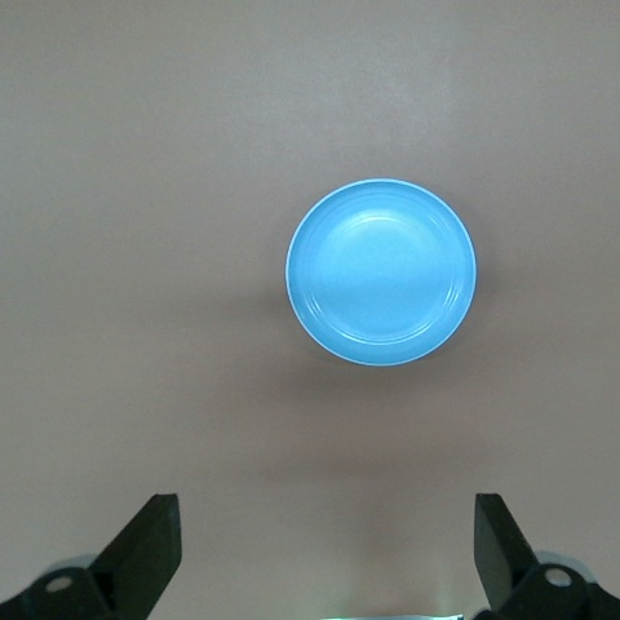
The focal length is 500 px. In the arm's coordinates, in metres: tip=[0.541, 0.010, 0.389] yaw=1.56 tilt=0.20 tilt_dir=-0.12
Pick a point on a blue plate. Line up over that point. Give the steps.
Blue plate: pixel (380, 270)
Spot straight below the gripper: (357, 270)
Offset right in the image: about 0.025 m
Offset up in the image: about -0.001 m
Image right, in the arm's axes = (cos(yaw), sin(yaw)) = (cos(1.56), sin(1.56)) = (0.011, 1.000)
Image up, in the arm's axes = (-sin(yaw), cos(yaw)) = (-1.000, 0.011)
Move = offset right * image right + offset up * image up = 0.025 * (0.011, 1.000) + (-0.001) * (-1.000, 0.011) = (0.001, 0.025) m
Target = tip + move = (0.541, 0.010) + (0.001, 0.025) = (0.542, 0.035) m
Length of the move = sqrt(0.001^2 + 0.025^2) = 0.025 m
Lined up before moving (within 0.02 m)? 0.025 >= 0.02, so no
